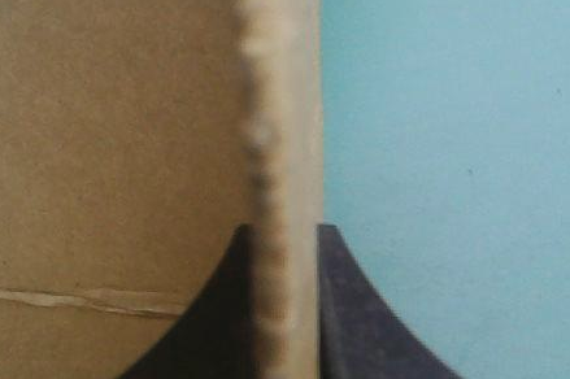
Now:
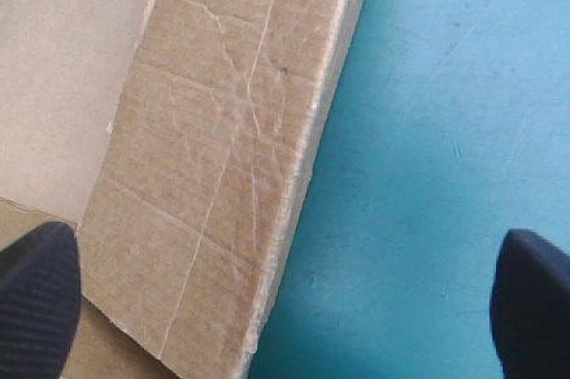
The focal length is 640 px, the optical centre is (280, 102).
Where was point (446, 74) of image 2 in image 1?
hidden
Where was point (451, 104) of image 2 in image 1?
hidden
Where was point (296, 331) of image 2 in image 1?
out of view
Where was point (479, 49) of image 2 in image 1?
hidden
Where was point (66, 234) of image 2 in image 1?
on the gripper
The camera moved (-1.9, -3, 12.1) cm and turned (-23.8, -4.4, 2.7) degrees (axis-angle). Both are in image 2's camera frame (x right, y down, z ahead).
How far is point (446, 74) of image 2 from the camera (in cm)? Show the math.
Same point in image 1: hidden, so can't triangulate
Estimated depth ≈ 28.9 cm
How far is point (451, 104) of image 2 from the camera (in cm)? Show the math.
Same point in image 1: hidden, so can't triangulate
Estimated depth ≈ 28.9 cm
